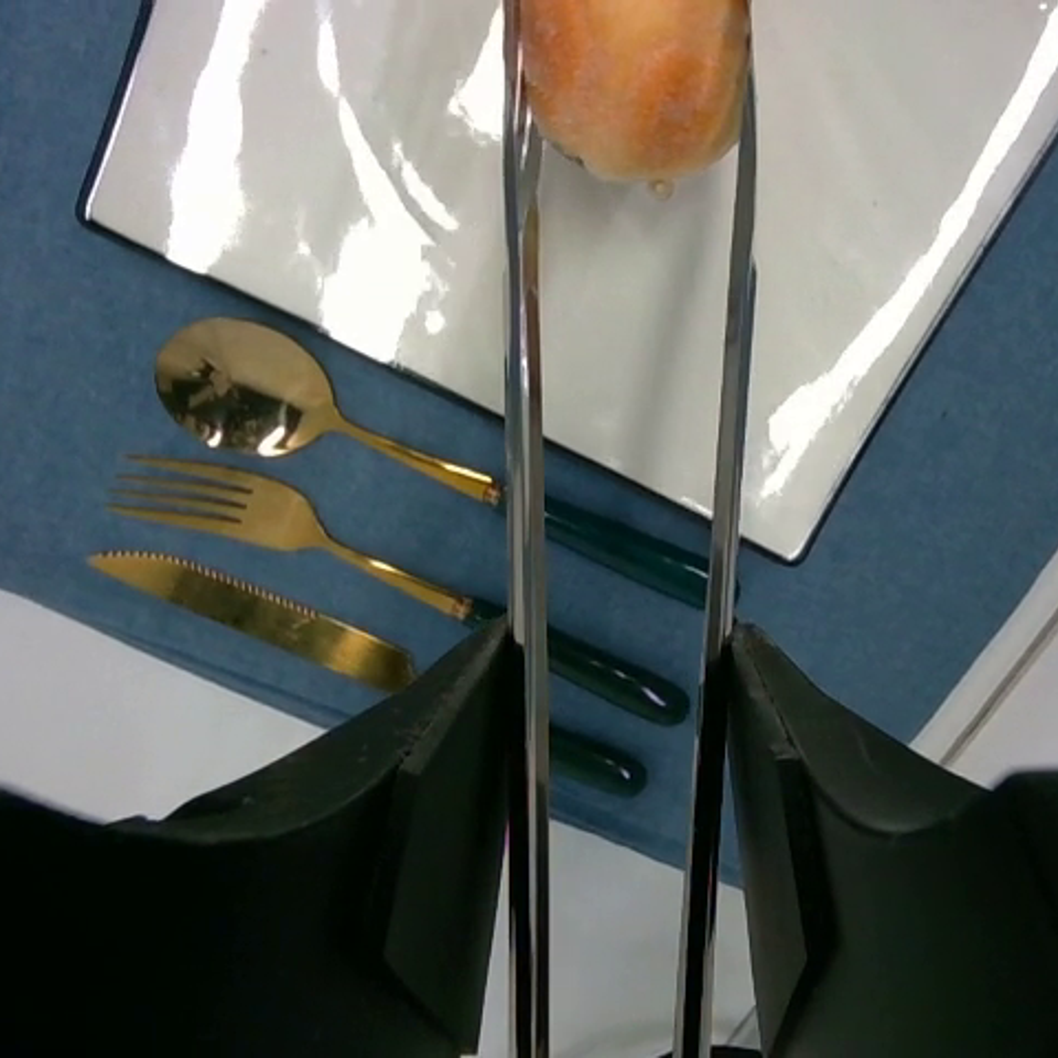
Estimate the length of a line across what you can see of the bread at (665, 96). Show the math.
Real span ≈ 4.1 cm
Endpoints: (530, 96), (741, 96)
Span in the image = 741 - 530 = 211 px
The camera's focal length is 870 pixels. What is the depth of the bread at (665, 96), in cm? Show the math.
Depth = focal length * real span / span in the image = 870 * 4.1 / 211 = 16.9 cm
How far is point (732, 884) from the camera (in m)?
0.340
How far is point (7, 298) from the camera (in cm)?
24.0
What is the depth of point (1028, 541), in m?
0.284
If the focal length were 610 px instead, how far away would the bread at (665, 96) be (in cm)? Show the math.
Depth = focal length * real span / span in the image = 610 * 4.1 / 211 = 11.9 cm
